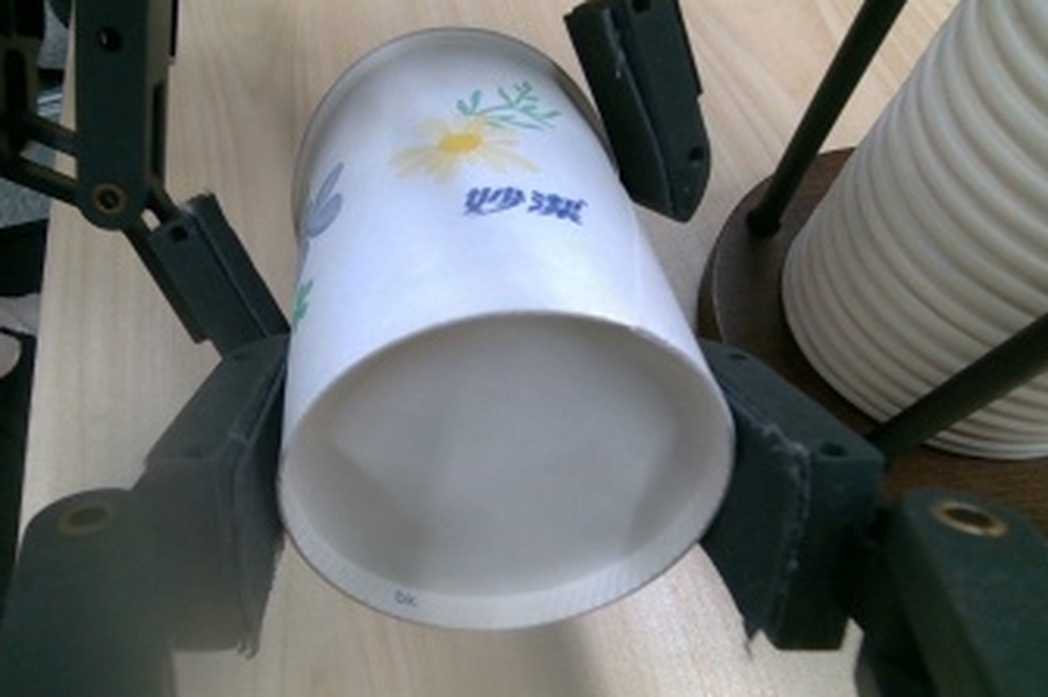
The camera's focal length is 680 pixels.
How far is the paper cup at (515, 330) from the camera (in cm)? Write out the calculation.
Actual span ≈ 4.1 cm
Edge pixels: (294, 319), (691, 340)
Span in the image = √((691 - 294)² + (340 - 319)²) = 398 px
Distance = focal length × actual span / span in the image = 680 × 4.1 / 398 = 7.0 cm
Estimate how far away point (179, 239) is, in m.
0.109
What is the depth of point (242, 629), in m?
0.069
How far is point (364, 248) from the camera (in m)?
0.072
